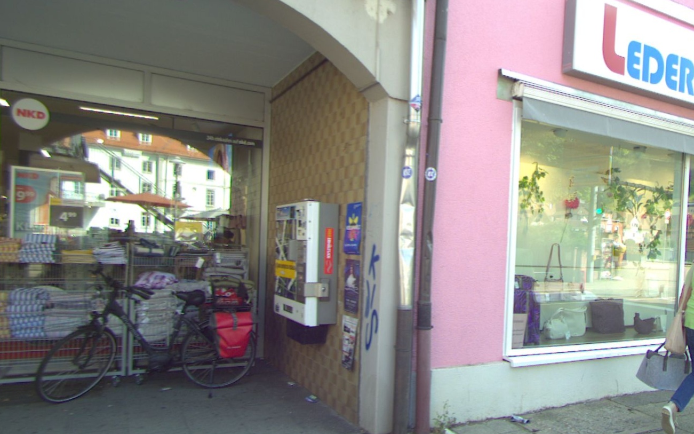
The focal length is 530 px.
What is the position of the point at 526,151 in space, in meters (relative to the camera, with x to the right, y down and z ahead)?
(2.08, -0.73, 5.93)

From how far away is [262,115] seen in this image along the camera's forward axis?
6.68 meters

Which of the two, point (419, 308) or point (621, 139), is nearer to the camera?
point (419, 308)

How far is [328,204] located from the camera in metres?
4.57

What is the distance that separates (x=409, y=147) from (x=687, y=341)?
265 centimetres

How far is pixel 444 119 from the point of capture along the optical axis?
416 centimetres

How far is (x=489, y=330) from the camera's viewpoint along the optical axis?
4.34 meters

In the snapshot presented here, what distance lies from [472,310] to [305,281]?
1434 millimetres

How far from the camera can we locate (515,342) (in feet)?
16.6

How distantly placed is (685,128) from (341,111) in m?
3.70

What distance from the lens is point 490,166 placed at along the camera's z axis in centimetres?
438

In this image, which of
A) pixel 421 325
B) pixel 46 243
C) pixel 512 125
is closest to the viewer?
pixel 421 325

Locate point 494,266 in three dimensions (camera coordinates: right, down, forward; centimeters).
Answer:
(127, 40, 438)

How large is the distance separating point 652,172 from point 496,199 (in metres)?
3.84

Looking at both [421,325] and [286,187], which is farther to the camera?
[286,187]

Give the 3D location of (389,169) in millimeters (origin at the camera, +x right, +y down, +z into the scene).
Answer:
(324, -340, 3966)

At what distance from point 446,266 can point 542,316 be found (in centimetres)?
189

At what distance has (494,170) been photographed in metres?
4.38

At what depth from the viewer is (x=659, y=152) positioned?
5.46m

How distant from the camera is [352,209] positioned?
4.35 meters

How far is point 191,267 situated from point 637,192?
5.46 meters

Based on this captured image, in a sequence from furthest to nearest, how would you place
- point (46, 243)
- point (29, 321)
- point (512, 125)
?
point (46, 243), point (29, 321), point (512, 125)
